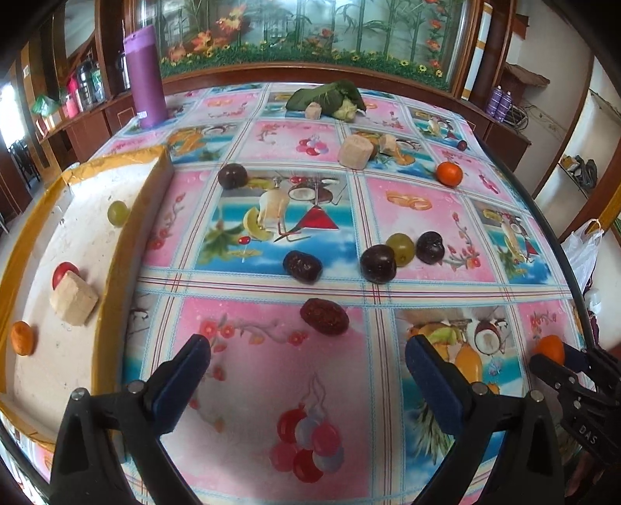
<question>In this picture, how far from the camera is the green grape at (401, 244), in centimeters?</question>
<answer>Approximately 16.4 centimeters.</answer>
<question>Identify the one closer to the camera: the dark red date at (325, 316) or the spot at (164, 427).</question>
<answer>The spot at (164, 427) is closer to the camera.</answer>
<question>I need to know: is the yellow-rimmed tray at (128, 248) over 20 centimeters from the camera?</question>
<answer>No</answer>
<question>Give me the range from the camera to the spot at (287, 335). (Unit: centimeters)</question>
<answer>I'd say 14.1 centimeters.</answer>
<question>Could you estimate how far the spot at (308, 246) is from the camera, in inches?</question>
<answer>It's 7.1 inches away.</answer>
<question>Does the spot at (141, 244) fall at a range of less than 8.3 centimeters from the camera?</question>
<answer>No</answer>
